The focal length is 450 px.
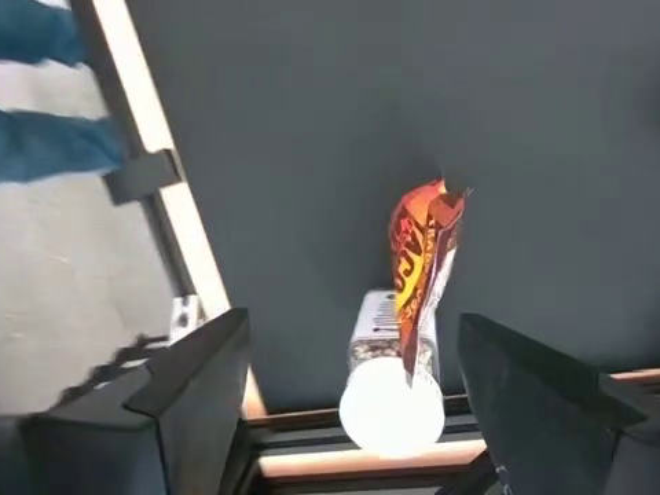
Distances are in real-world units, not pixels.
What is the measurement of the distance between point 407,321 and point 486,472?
11.1cm

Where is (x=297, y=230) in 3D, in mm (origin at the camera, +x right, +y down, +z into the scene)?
(-22, -11, 291)

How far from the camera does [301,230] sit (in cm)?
29.0

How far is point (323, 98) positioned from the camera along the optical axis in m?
0.264

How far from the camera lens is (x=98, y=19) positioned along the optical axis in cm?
27.7

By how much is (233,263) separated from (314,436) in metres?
0.136

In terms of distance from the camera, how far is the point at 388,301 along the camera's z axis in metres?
0.262

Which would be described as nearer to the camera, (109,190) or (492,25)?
(492,25)

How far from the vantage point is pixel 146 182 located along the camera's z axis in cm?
29.5

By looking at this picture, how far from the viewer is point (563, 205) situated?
0.835 ft

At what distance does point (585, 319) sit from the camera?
0.270 m

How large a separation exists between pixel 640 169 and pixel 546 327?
103 mm

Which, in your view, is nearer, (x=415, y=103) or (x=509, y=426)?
(x=509, y=426)

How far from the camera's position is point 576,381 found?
7.2cm

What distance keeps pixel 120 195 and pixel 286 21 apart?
160 millimetres

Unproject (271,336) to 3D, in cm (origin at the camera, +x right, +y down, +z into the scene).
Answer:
(-4.2, 6.4, 31.7)

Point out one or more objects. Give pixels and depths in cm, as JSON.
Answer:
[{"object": "packet", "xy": [424, 268], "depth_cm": 18.7}, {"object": "white-capped jar", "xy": [395, 400], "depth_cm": 19.0}]

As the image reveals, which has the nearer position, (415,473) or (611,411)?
(611,411)
